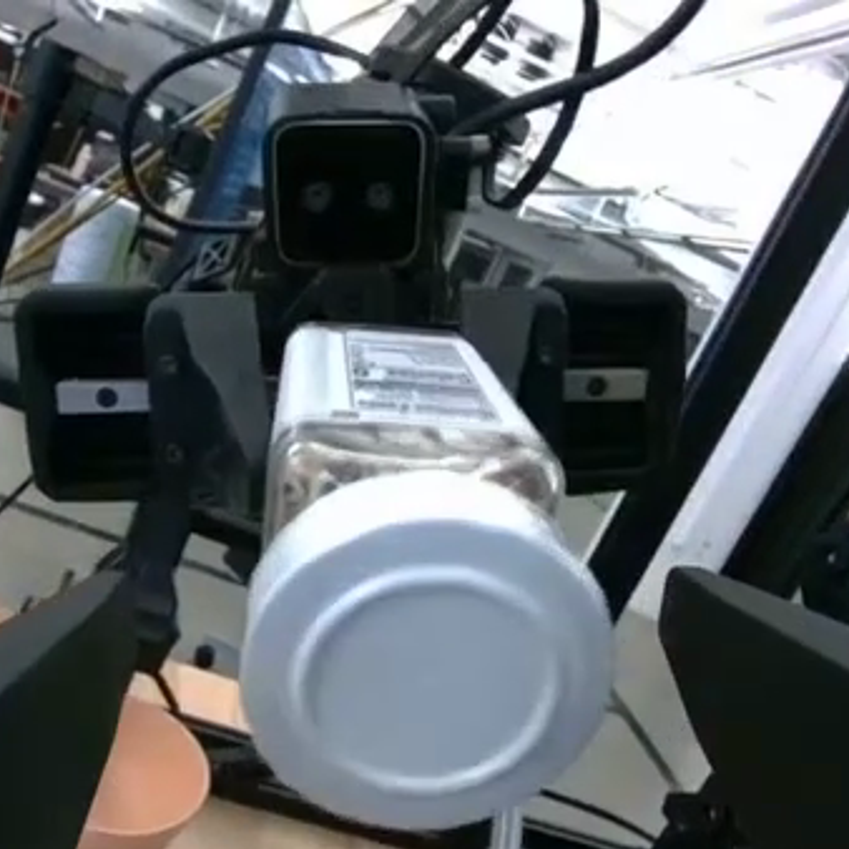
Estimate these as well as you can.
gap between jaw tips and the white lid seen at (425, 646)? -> roughly 1.7 cm
